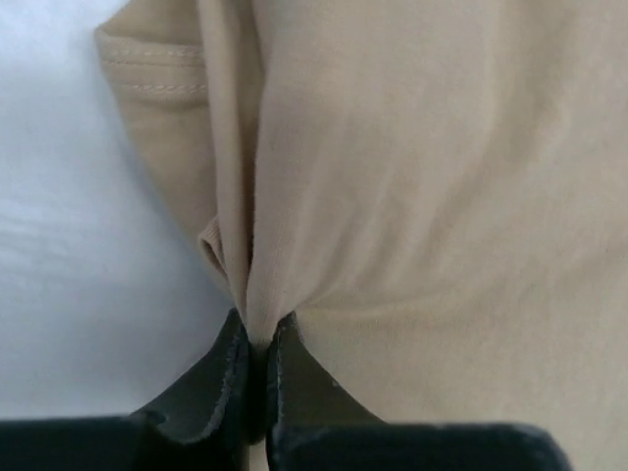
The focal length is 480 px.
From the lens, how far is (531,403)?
0.614 ft

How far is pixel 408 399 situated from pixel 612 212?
0.335 ft

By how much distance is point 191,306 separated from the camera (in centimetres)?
15.2

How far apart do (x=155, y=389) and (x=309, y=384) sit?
8.7 centimetres

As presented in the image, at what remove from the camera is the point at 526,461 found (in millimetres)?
33

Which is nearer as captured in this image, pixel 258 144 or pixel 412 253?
pixel 258 144

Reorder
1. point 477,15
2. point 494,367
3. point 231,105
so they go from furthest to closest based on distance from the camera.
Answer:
point 494,367, point 477,15, point 231,105

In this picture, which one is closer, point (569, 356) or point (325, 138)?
point (325, 138)

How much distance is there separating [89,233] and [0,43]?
0.177ft

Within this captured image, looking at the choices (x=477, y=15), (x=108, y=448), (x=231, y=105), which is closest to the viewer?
(x=108, y=448)

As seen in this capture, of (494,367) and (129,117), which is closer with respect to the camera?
(129,117)

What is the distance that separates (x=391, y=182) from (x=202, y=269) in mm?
64

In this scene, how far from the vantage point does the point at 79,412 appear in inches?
5.82

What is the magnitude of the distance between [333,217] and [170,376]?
7.7 centimetres

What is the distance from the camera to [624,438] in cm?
21.4

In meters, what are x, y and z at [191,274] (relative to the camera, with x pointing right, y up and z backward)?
(-0.039, -0.012, -0.150)

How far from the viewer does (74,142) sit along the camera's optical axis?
0.130m

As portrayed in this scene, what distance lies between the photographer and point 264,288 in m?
0.126

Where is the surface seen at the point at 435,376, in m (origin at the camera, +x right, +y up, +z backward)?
(0.042, -0.049, -0.167)

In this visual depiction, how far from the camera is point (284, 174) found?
0.420ft

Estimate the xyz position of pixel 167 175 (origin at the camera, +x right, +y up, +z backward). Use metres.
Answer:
(-0.039, 0.016, -0.126)

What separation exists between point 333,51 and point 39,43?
0.254 ft

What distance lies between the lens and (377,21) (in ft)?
0.430
